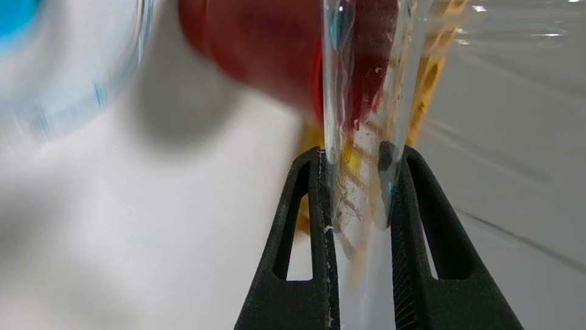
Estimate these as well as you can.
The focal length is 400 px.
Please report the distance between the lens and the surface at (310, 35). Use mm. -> Looks like 150 millimetres.
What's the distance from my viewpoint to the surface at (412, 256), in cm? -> It's roughly 12.5 centimetres from the lens.
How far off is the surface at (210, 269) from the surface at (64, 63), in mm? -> Close to 193 millimetres.
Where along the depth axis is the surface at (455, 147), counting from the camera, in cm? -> The surface at (455, 147) sits about 48.1 centimetres away.
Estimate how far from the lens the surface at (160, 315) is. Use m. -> Roughly 0.286 metres.
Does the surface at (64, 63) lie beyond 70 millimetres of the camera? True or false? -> true
